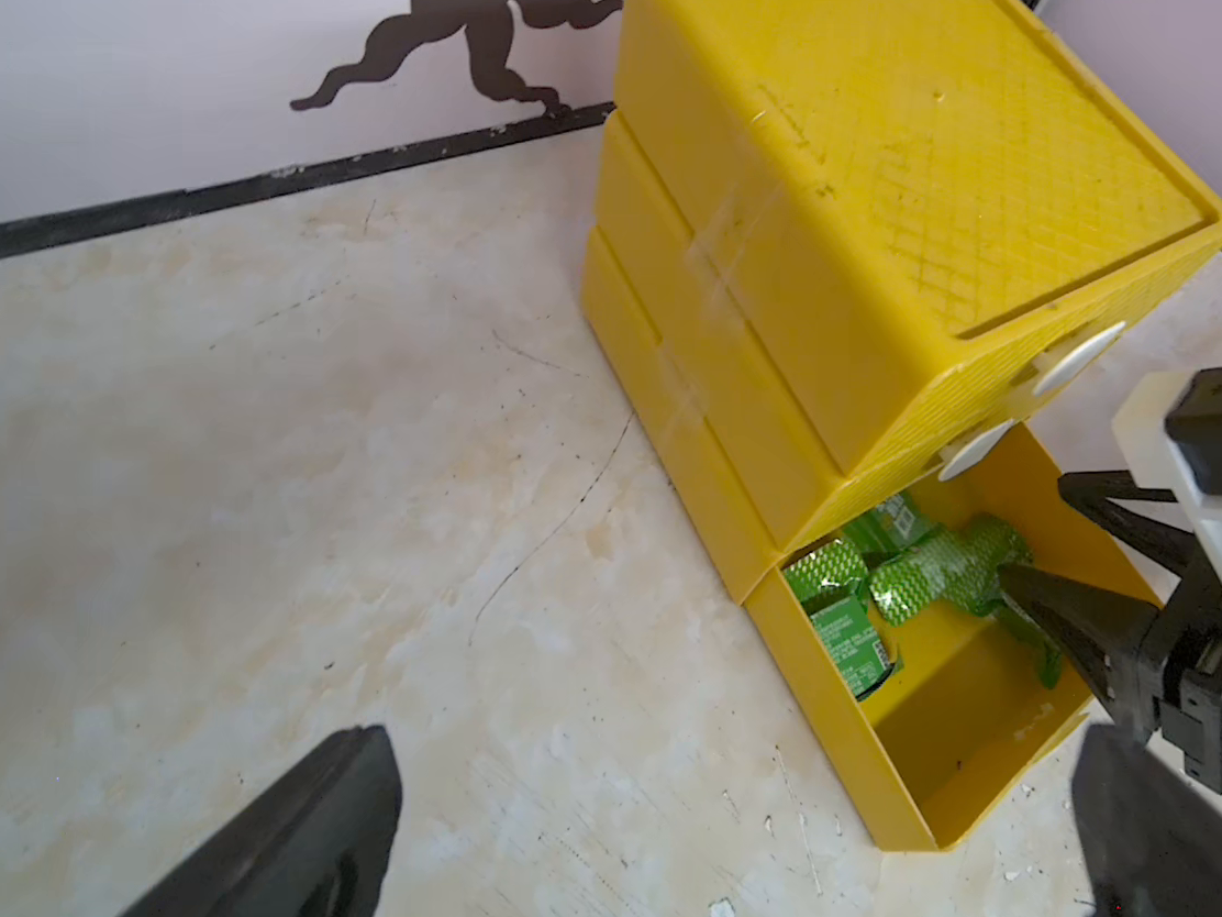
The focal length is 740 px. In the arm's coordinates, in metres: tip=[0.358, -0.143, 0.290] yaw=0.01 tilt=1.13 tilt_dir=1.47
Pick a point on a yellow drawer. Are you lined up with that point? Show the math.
Yellow drawer: pixel (933, 209)
Where the gripper would land, going straight down: (567, 895)
Error right in the picture ≈ 0.089 m
Error up in the picture ≈ 0.176 m
Picture right, in the arm's axes = (cos(yaw), sin(yaw)) = (cos(0.01), sin(0.01)) = (1.000, 0.010)
Picture up, in the arm's axes = (-sin(yaw), cos(yaw)) = (-0.010, 1.000)
Move = error right × picture right + error up × picture up = 0.089 × (1.000, 0.010) + 0.176 × (-0.010, 1.000) = (0.087, 0.177) m
Target = tip + move = (0.358, -0.143) + (0.087, 0.177) = (0.445, 0.034) m
Distance to move = √(0.087² + 0.177²) = 0.197 m
Lined up (within 0.02 m)? 0.197 ≥ 0.02, so no
